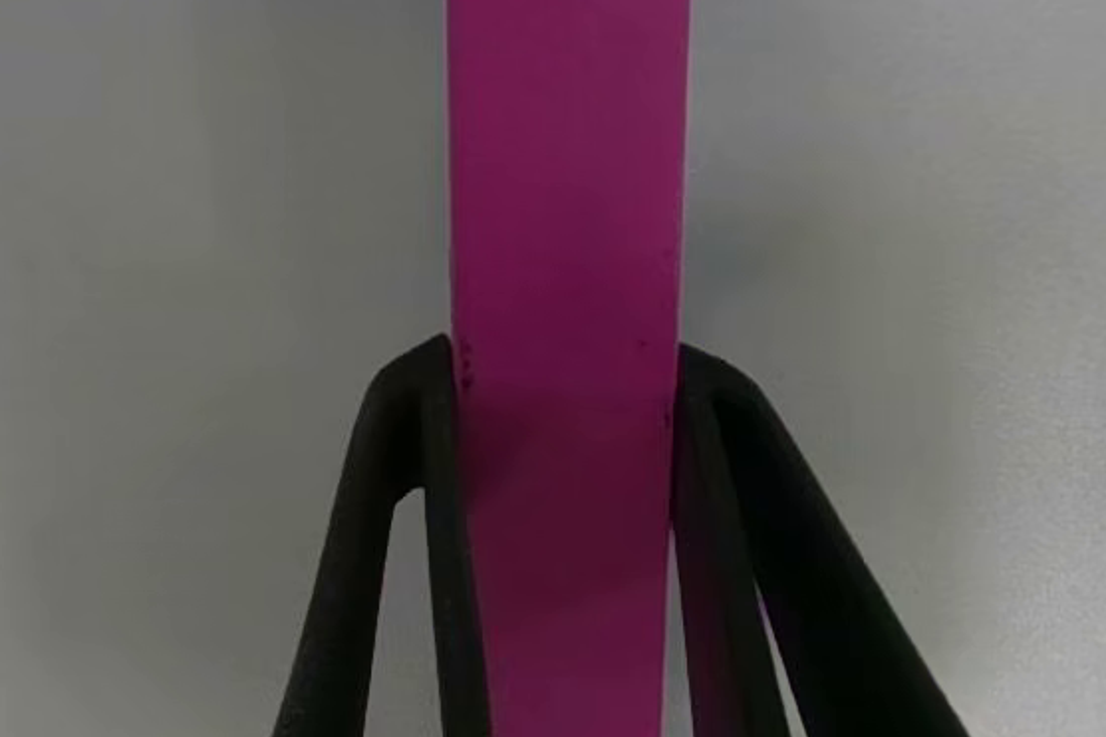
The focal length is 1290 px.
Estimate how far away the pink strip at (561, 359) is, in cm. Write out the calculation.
Real size: about 1.9 cm
Opposite edges: (455, 359), (676, 359)
Size in pixels = 676 - 455 = 221 px
Depth = focal length * real size / size in pixels = 1290 * 1.9 / 221 = 11.1 cm
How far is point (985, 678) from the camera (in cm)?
14.2
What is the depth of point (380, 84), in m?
0.133
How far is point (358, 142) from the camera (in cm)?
13.4
